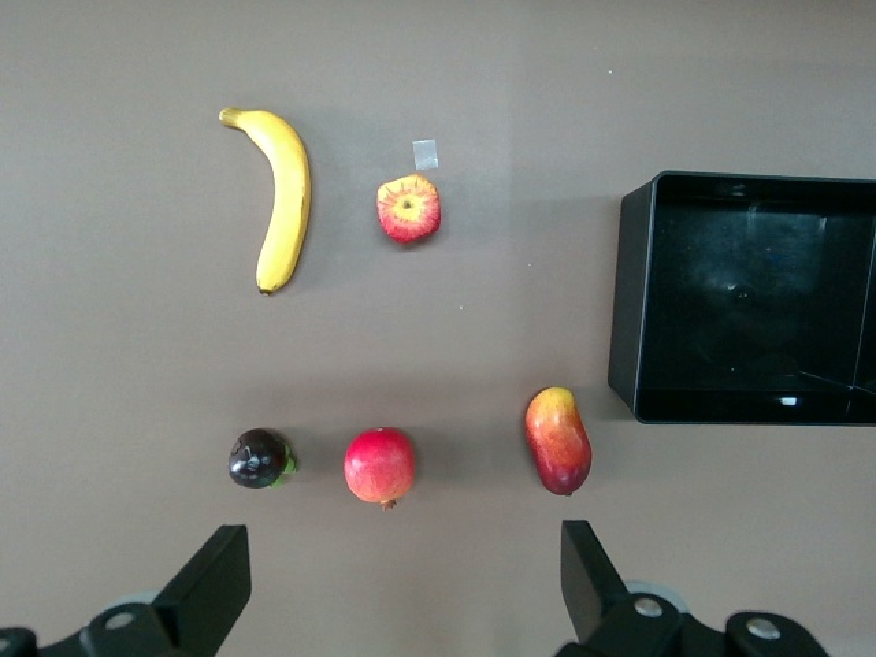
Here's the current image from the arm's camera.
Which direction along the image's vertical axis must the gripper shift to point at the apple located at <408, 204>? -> Up
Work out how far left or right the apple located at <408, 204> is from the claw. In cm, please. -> Left by 2.3cm
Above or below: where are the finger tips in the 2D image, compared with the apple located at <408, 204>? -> Below
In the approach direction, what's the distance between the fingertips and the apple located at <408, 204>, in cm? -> 36.6cm
